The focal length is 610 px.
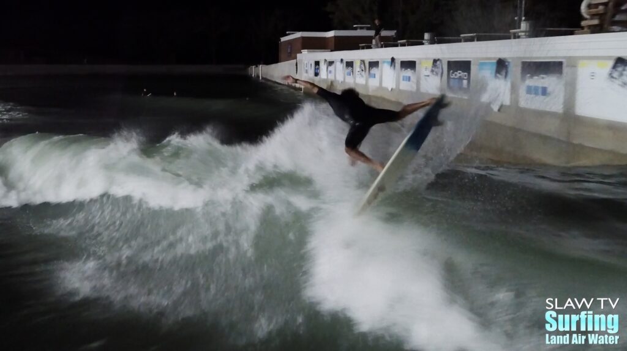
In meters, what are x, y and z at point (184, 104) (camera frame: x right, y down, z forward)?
(-6.83, -3.75, 32.56)

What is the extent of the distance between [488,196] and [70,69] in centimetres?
6791

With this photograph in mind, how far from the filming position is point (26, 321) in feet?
18.6

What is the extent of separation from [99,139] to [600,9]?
1057cm

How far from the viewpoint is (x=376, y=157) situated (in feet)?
37.8

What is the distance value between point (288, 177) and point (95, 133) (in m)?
13.3

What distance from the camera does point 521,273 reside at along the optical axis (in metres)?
6.00

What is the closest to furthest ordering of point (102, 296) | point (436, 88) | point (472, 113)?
point (102, 296)
point (472, 113)
point (436, 88)

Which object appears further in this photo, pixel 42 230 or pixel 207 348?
pixel 42 230

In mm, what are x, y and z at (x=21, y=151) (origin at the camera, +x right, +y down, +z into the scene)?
(-6124, -494, 12867)

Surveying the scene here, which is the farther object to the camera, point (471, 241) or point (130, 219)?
point (130, 219)

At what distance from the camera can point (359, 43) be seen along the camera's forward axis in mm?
44344

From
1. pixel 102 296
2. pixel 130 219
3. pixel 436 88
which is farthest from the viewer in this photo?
pixel 436 88

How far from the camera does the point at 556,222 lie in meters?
8.00

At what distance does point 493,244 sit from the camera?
678cm

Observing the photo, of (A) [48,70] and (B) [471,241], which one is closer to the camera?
(B) [471,241]

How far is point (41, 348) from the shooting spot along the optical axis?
205 inches

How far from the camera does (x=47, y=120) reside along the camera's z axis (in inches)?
992

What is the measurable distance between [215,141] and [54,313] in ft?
21.6

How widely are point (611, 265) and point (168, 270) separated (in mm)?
4662

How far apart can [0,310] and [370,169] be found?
18.8ft

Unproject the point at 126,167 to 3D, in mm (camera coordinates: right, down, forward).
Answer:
(-3047, -125, 10008)

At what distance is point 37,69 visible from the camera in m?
67.1
